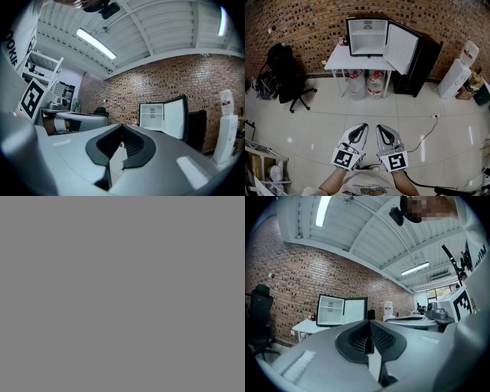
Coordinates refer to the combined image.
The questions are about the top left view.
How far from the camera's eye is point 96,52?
161.0 centimetres

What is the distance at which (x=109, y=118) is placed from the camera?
182.0cm

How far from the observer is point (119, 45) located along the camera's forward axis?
4.609 ft

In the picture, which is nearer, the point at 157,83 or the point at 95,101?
the point at 157,83

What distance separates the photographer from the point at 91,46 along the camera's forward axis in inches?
54.24

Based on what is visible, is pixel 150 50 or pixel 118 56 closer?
pixel 150 50

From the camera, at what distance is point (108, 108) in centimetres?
199.3

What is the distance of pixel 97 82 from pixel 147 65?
2632mm

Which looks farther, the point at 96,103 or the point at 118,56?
the point at 96,103

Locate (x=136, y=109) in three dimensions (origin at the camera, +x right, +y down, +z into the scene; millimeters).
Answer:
(329, 327, 1391)

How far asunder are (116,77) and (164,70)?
1578 mm

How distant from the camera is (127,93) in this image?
1.67 meters

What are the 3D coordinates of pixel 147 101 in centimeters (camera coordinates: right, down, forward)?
(57.4, 11.9, 127.4)

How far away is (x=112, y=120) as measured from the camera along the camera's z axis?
173.2 cm

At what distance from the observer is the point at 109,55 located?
1352mm

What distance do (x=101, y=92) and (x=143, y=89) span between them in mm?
1779

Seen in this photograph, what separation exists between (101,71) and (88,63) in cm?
60.8
